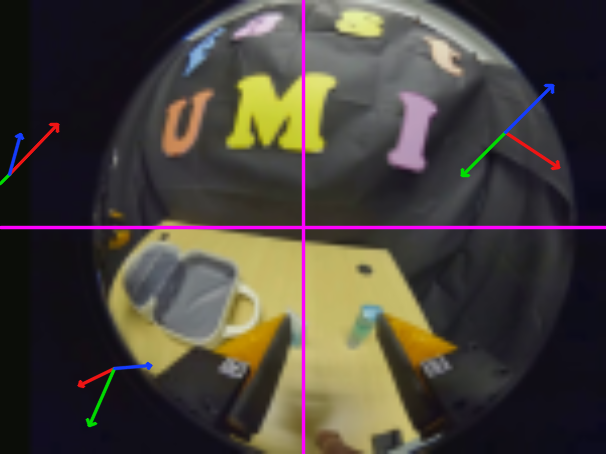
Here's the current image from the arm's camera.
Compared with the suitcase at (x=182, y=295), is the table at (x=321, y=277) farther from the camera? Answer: Yes.
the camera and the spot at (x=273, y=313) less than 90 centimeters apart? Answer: Yes.
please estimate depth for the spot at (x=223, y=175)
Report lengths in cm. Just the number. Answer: 72.7
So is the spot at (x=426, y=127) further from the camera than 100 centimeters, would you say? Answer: No.
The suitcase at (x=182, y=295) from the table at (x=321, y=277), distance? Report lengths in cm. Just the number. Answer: 42.3
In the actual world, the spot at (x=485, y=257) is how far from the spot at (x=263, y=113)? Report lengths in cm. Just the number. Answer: 112.1
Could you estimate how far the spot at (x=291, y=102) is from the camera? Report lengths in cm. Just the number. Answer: 59.0
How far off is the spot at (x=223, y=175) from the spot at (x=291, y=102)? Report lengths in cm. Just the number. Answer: 38.4
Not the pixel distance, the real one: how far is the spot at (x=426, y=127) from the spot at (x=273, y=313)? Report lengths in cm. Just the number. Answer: 84.0
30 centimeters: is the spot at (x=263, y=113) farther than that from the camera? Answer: Yes.
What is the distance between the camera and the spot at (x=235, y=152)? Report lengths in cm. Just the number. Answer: 68.5
